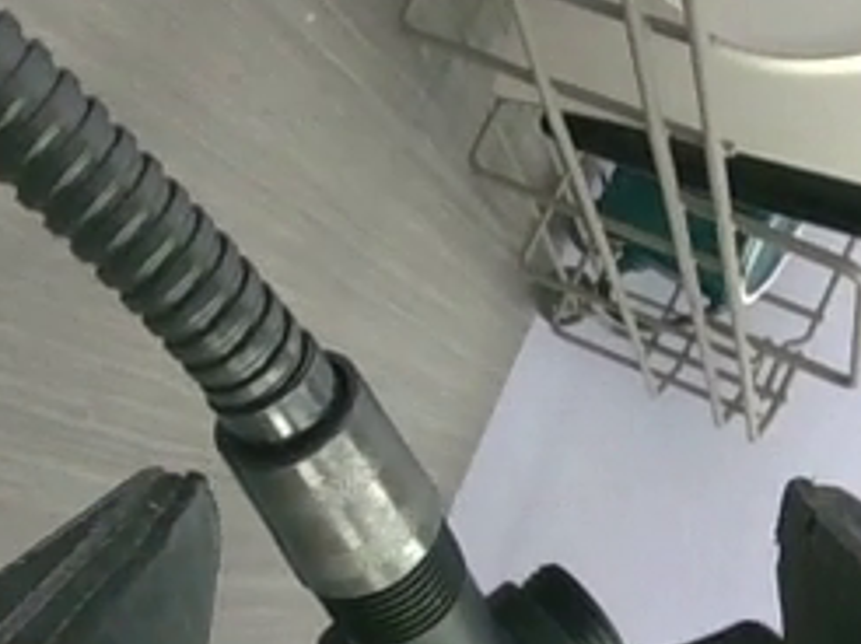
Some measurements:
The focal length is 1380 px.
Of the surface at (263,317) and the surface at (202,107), the surface at (263,317) is higher.
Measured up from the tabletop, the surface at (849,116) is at 0.183 m.
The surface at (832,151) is 0.182 m above the tabletop.
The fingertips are 0.209 m off the tabletop.
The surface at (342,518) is 0.188 m above the tabletop.
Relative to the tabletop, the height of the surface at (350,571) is 0.189 m.
